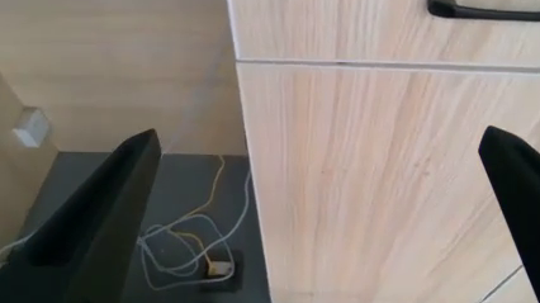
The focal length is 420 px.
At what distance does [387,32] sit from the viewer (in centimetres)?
38.7

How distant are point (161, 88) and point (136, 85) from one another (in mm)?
68

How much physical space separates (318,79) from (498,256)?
0.53m

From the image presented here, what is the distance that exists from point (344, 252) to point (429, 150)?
1.103 feet

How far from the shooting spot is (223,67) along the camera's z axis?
1.06m

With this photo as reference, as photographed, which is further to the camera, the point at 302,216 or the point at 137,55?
the point at 137,55

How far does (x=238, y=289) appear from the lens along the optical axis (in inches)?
45.08

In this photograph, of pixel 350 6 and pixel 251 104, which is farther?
pixel 251 104

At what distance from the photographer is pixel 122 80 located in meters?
1.14

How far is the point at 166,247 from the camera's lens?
48.13 inches

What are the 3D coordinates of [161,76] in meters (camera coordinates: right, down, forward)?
(-0.283, -0.196, 1.110)

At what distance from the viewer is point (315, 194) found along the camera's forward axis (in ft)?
2.04

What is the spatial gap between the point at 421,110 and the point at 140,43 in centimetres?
77.6

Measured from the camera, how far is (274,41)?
41.3 cm

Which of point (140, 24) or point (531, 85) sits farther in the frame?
point (140, 24)

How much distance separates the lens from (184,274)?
1.18m

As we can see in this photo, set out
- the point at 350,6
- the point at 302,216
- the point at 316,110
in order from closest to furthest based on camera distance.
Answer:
1. the point at 350,6
2. the point at 316,110
3. the point at 302,216

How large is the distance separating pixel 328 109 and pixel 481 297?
0.69 meters

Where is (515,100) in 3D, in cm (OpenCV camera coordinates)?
(26.1, -5.4, 42.6)

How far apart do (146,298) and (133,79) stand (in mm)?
599

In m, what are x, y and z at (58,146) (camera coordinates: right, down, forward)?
(-0.703, -0.016, 1.423)

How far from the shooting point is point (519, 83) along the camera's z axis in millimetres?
407

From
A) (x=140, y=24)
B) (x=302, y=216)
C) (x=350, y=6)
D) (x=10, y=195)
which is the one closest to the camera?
(x=350, y=6)
